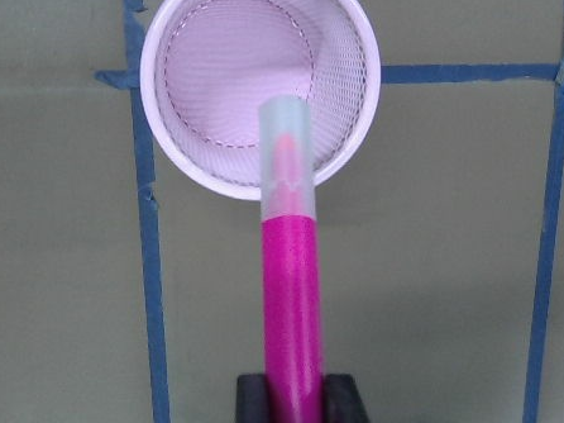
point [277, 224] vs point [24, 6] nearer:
point [277, 224]
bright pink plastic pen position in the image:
[291, 300]
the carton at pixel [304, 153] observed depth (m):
No carton visible
